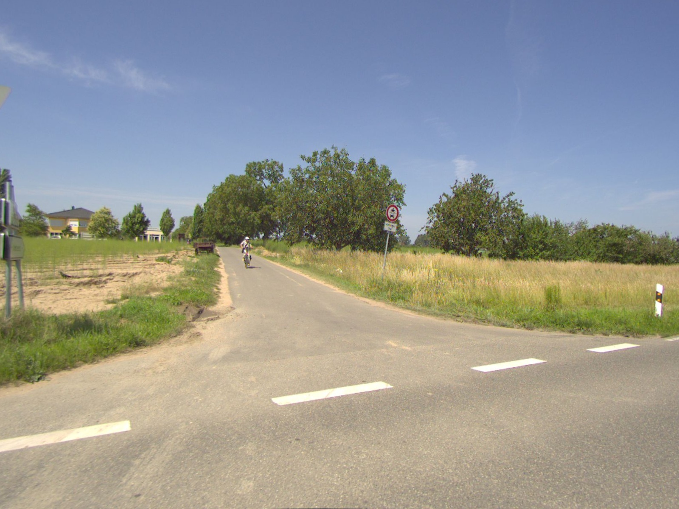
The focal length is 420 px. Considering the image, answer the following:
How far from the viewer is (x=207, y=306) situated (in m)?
11.1

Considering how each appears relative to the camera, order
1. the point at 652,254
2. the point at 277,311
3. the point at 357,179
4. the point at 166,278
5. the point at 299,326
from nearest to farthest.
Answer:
the point at 299,326
the point at 277,311
the point at 166,278
the point at 357,179
the point at 652,254

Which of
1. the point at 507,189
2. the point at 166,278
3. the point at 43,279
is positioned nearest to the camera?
the point at 43,279

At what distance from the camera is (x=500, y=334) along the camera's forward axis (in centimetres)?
882

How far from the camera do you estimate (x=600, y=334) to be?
377 inches

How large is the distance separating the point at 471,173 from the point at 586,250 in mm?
14438

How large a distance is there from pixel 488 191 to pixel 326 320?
104 ft

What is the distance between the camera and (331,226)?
31288mm

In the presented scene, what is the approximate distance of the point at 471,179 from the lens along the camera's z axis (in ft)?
124

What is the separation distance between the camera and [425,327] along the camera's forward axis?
912 centimetres

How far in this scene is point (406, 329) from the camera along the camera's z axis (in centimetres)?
867

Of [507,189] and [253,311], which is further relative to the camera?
[507,189]

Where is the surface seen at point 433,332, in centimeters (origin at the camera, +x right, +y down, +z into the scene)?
(194, 154, 872)

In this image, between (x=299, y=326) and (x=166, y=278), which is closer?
(x=299, y=326)

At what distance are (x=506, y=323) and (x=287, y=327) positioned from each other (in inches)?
215

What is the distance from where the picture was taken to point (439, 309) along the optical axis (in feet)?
37.7

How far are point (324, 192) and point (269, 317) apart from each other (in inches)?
845

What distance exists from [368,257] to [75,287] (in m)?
17.1

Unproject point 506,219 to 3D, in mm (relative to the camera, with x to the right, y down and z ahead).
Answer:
(14790, -3001, 37772)

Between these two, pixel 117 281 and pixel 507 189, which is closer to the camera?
pixel 117 281

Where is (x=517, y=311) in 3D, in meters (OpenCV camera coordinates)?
(4.51, 1.40, 10.82)

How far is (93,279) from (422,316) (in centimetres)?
1028

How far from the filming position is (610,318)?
10.2 metres
